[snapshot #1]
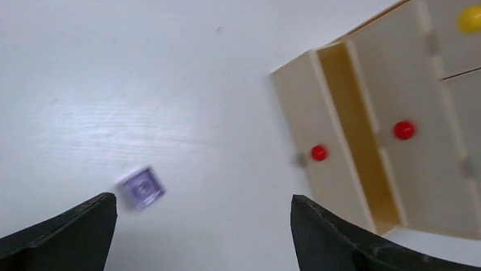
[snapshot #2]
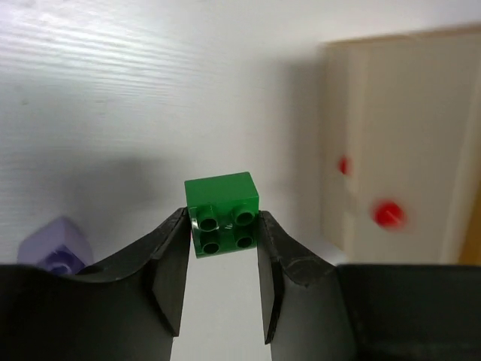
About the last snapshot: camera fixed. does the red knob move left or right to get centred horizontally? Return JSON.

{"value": "left"}

